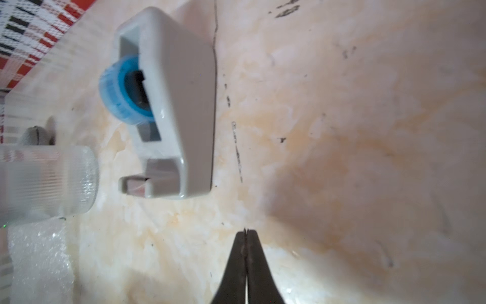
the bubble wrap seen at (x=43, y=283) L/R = left
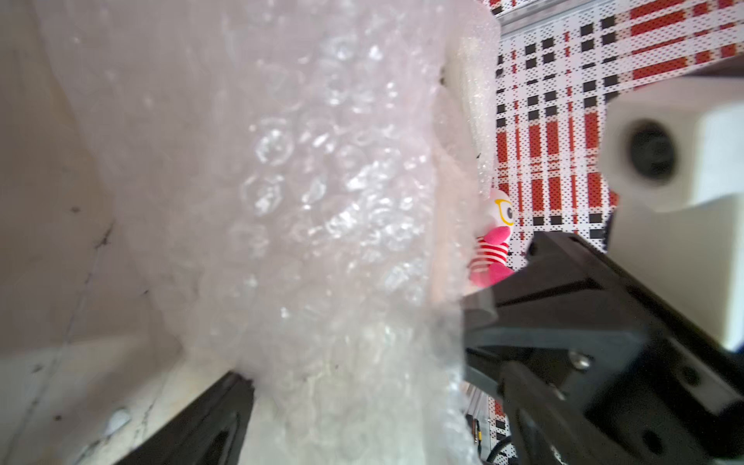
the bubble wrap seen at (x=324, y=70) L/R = left
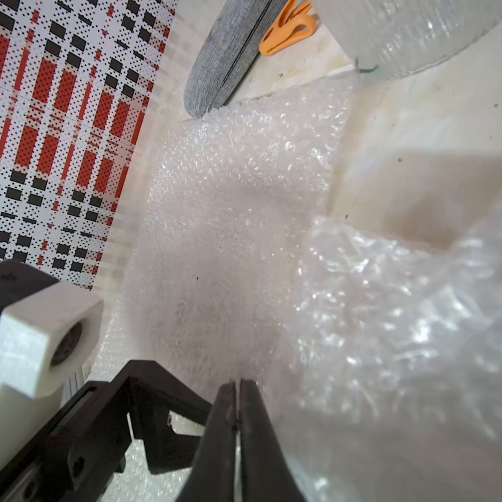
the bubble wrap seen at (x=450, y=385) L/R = right
